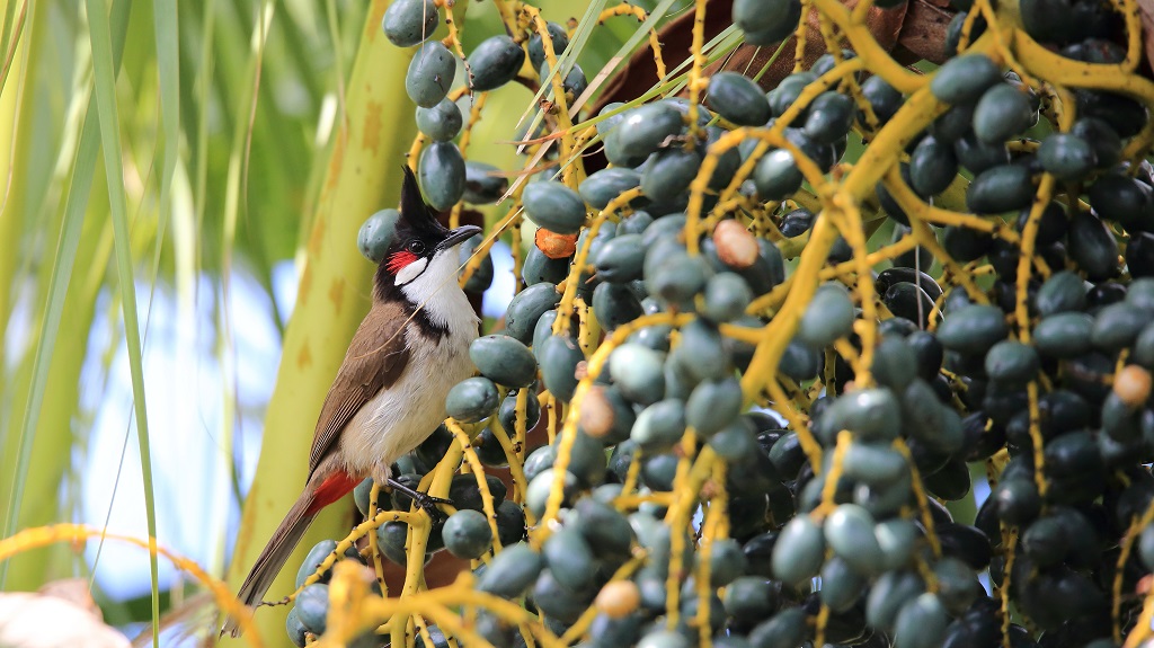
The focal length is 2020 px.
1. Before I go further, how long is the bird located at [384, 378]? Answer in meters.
0.180 meters
